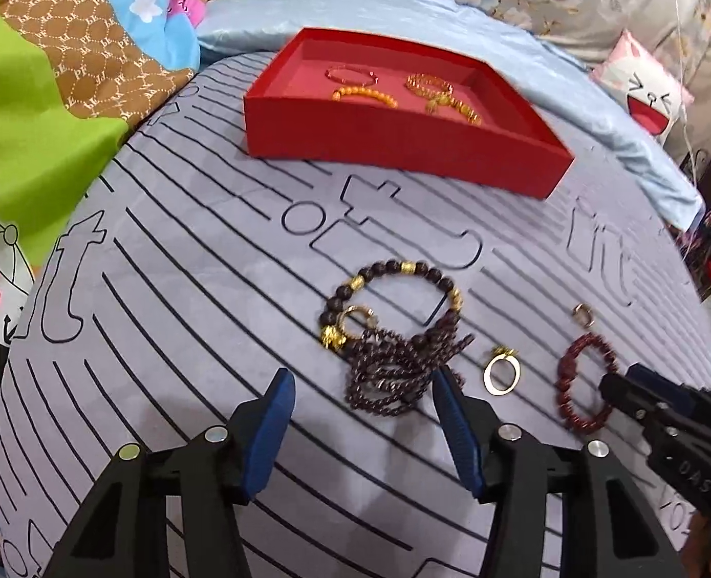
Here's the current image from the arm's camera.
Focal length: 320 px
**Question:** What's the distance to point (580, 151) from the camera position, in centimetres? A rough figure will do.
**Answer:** 32 centimetres

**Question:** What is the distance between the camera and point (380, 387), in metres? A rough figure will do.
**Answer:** 0.13 metres

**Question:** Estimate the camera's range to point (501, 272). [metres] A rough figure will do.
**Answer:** 0.18 metres

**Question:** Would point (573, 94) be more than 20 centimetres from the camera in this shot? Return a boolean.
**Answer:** true

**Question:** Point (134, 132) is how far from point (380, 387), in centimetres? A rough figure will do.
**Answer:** 30 centimetres

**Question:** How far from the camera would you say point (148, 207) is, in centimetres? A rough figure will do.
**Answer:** 17 centimetres

